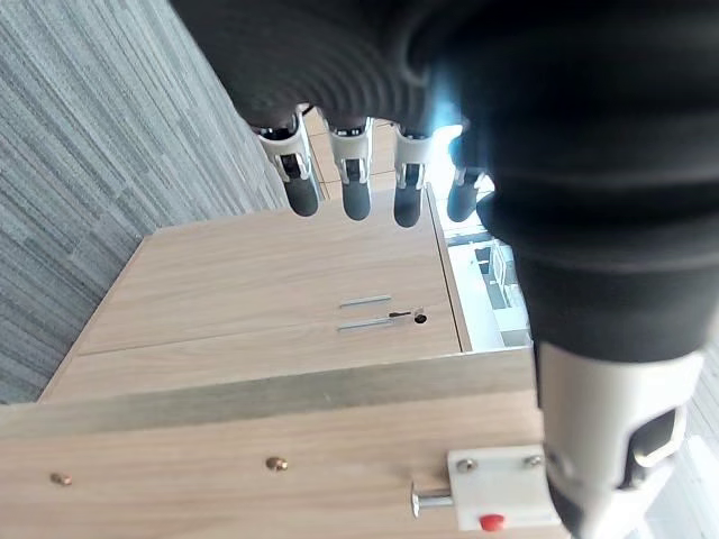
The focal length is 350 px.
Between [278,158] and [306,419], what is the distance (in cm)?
9.9

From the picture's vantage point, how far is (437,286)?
2.545ft

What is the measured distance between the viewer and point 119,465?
0.140 metres

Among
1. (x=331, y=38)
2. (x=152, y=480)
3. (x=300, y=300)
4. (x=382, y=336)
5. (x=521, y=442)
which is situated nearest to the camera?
(x=331, y=38)

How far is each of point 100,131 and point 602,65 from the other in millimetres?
1359

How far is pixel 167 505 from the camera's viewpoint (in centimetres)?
15.0

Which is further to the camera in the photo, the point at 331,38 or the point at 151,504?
the point at 151,504

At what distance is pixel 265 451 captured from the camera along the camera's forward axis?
13.1 centimetres

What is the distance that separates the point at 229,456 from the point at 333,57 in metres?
0.134

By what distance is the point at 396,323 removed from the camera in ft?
2.415

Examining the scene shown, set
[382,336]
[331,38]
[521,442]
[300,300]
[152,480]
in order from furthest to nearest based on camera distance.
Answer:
[300,300]
[382,336]
[152,480]
[521,442]
[331,38]

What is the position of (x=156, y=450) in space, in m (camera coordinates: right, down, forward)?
(-0.080, 0.061, 0.135)

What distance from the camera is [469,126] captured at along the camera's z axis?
0.205 ft

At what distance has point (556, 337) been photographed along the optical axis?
0.064m

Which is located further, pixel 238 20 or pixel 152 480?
pixel 152 480

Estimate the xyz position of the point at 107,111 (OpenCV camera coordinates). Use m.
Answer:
(-0.786, -0.541, 1.064)

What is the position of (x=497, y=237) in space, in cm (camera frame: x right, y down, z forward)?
(2.4, -1.0, 6.5)

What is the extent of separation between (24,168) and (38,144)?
3.16 inches

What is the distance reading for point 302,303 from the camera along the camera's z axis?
32.91 inches

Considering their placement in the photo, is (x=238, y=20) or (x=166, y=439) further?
(x=166, y=439)

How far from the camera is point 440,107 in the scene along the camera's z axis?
0.066m

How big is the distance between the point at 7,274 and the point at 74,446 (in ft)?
3.118
